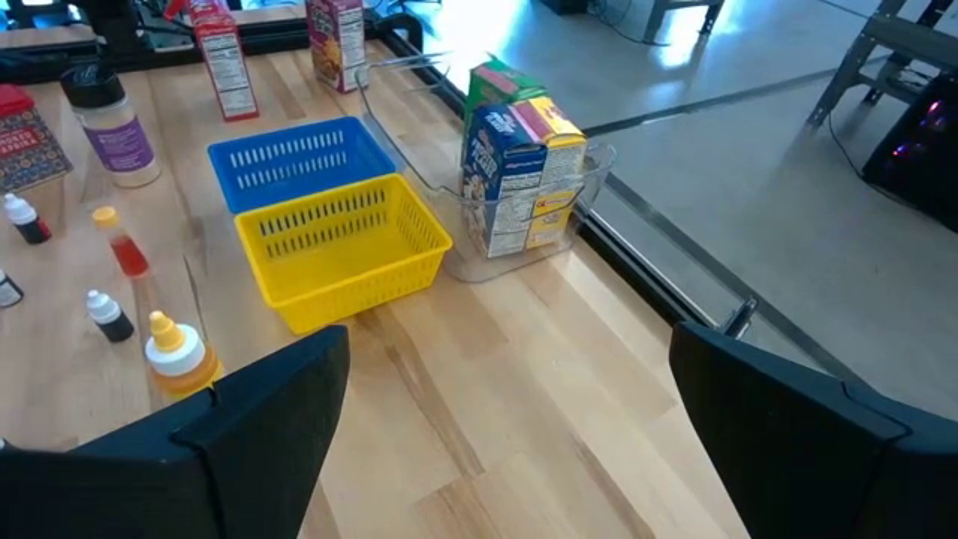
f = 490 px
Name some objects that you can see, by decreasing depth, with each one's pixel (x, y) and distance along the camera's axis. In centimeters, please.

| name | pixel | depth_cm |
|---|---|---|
| clear plastic bin | [406, 111] | 65.6 |
| red and white carton | [336, 27] | 61.1 |
| red and white carton | [216, 32] | 53.0 |
| blue plastic basket | [261, 169] | 50.1 |
| green box | [493, 81] | 46.3 |
| yellow plastic basket | [319, 259] | 45.3 |
| bottle with purple label | [99, 101] | 43.9 |
| red sauce bottle | [132, 261] | 41.7 |
| blue cereal box | [505, 160] | 39.0 |
| small black dropper bottle | [105, 312] | 35.6 |
| honey bottle | [183, 364] | 27.1 |

